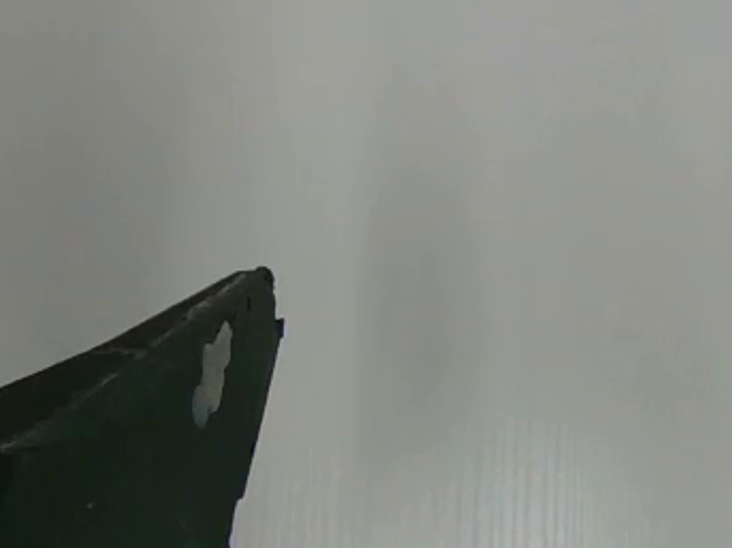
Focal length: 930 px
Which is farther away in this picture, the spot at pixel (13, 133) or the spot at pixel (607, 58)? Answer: The spot at pixel (607, 58).
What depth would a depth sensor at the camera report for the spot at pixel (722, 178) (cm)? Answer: About 38 centimetres.
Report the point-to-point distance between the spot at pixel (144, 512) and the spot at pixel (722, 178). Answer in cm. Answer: 33 centimetres or so.
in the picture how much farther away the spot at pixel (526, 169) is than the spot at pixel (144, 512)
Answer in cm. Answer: 25 centimetres, approximately.
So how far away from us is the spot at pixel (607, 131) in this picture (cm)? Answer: It's 37 centimetres away.
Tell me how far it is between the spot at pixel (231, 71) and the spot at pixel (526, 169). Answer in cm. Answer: ~12 centimetres
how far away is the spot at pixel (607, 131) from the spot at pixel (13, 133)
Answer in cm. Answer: Looks like 22 centimetres.
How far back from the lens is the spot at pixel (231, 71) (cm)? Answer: It's roughly 34 centimetres from the lens.
